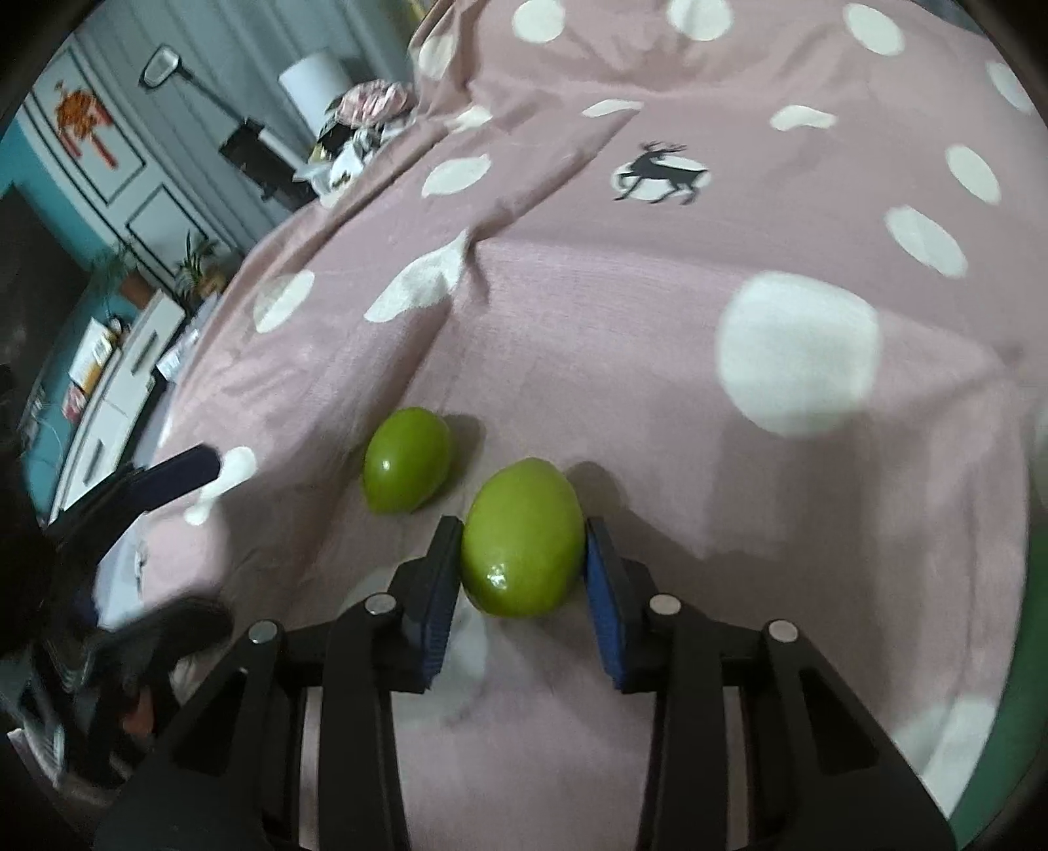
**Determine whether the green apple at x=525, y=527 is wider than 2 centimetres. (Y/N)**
Y

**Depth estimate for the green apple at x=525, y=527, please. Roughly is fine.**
10 centimetres

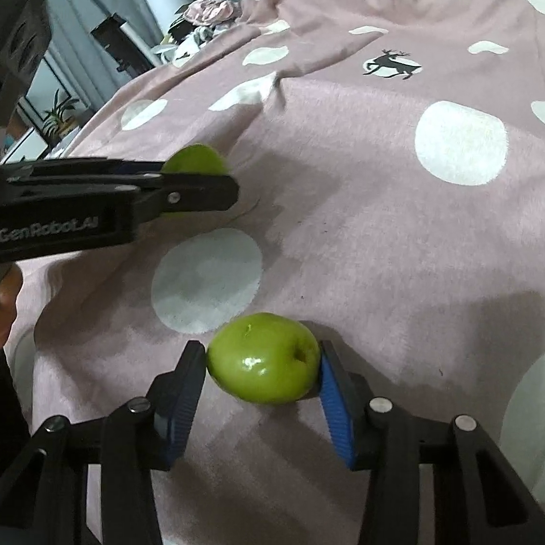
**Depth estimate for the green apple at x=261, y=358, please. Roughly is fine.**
10 centimetres

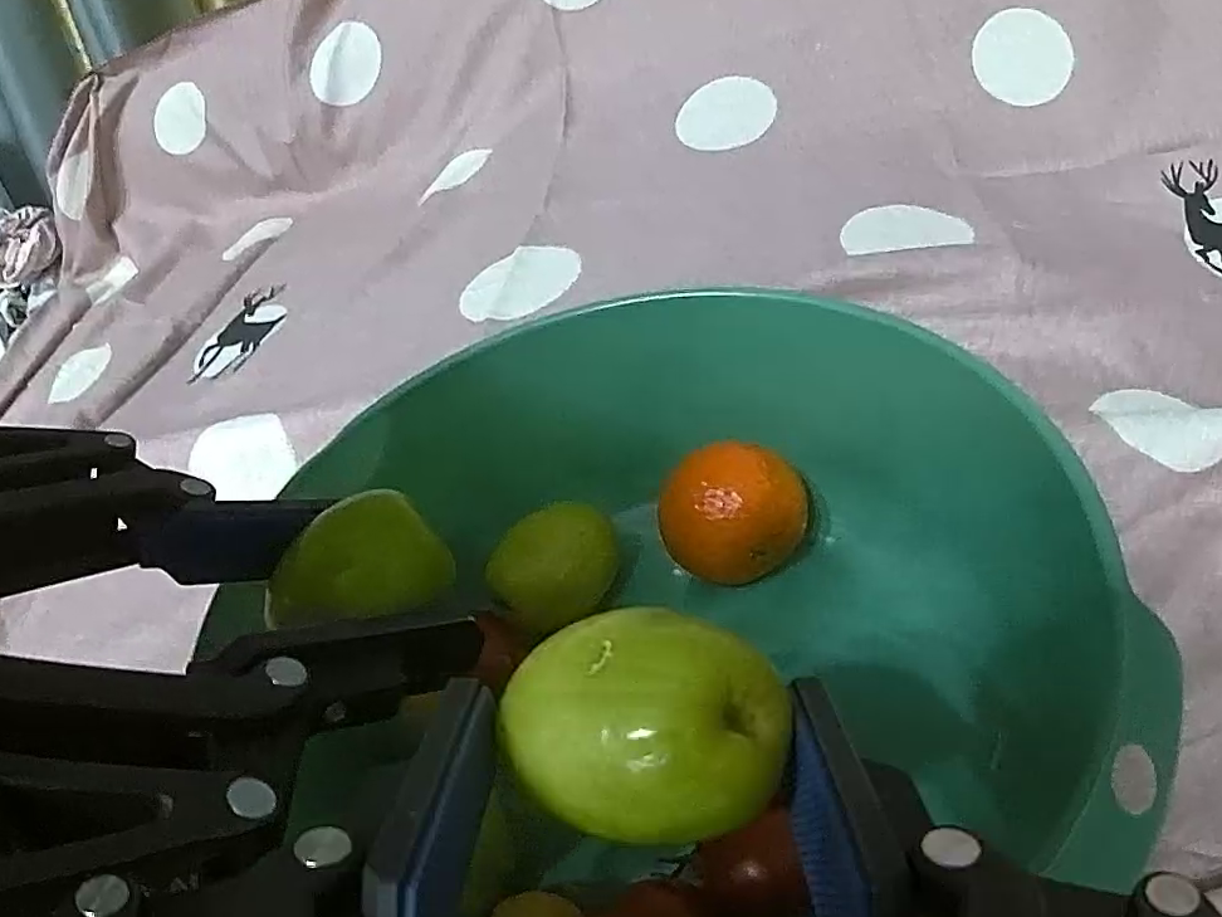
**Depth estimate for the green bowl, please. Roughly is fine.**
19 centimetres

